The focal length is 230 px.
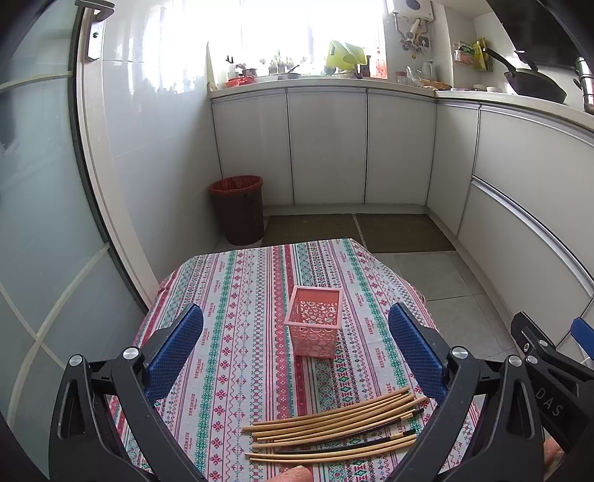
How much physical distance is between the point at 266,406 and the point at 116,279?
1.301 ft

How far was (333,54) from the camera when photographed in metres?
1.046

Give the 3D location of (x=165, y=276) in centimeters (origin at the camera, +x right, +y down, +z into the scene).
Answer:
(-46.9, 12.1, 71.1)

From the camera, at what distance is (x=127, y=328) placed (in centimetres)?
38.9

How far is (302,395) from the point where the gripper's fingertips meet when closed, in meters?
0.257

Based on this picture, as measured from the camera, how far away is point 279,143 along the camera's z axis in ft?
3.656

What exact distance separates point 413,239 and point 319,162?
25.44 inches

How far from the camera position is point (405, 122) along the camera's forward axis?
99.5 centimetres

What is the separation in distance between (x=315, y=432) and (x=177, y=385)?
238 millimetres

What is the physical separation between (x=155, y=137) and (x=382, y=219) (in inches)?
47.96

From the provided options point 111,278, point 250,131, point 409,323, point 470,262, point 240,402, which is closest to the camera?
point 409,323

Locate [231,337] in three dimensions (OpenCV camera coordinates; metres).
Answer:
(-0.124, 0.179, 0.391)

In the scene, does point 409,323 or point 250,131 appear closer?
point 409,323

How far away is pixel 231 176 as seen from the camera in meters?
1.229

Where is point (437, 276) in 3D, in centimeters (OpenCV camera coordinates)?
(60.4, 14.8, 84.7)

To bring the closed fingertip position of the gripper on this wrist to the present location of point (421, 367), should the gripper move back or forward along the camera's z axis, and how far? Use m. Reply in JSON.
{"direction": "back", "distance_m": 0.059}

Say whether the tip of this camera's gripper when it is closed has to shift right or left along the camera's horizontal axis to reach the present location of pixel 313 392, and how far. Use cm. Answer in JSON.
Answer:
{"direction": "right", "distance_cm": 2.6}

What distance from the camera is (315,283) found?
19.94 inches

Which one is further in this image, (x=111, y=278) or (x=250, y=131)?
(x=250, y=131)

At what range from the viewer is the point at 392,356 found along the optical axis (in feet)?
1.094

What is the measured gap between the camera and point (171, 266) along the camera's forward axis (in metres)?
0.752

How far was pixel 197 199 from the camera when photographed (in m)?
0.964

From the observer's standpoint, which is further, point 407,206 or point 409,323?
point 407,206

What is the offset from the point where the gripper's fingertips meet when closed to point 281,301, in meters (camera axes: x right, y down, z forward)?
(-0.032, 0.090, 0.337)

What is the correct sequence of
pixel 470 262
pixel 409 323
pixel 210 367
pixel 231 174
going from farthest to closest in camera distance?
pixel 231 174 > pixel 470 262 > pixel 210 367 > pixel 409 323

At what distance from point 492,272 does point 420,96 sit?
3.074 feet

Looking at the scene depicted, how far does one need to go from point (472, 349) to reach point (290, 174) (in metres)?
1.171
